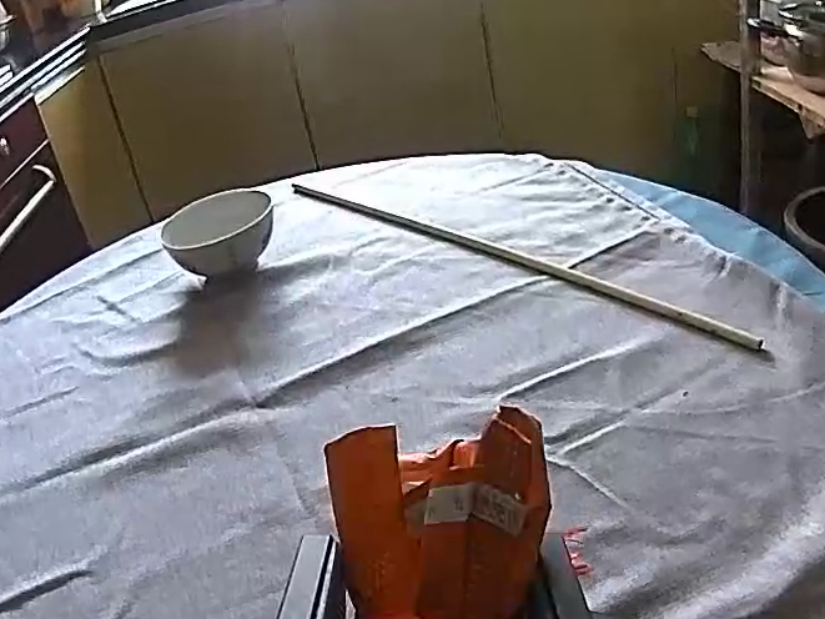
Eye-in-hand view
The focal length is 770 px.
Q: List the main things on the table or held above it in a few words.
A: Bowl, long stick, orange packet, tablecloth
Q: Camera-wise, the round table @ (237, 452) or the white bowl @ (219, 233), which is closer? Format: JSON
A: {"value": "round table"}
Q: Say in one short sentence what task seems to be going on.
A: The gripper seems to be holding or moving a crumpled orange packet over the table.
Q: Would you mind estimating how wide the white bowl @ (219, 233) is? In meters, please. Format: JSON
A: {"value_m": 0.102}
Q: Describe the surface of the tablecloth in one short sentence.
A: The pale cloth is wrinkled, with several long creases running across it.
